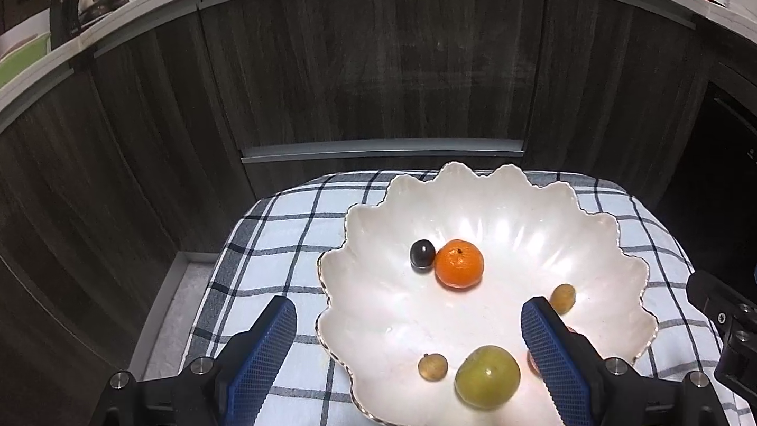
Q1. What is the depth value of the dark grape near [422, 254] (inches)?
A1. ~12.0 in.

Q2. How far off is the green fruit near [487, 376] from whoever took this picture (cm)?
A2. ~20.0 cm.

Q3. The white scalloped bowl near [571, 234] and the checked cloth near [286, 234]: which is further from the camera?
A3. The checked cloth.

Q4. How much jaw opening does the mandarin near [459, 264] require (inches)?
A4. ~1.9 in.

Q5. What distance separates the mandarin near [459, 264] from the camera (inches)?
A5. ~11.3 in.

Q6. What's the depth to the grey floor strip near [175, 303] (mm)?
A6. ~814 mm.

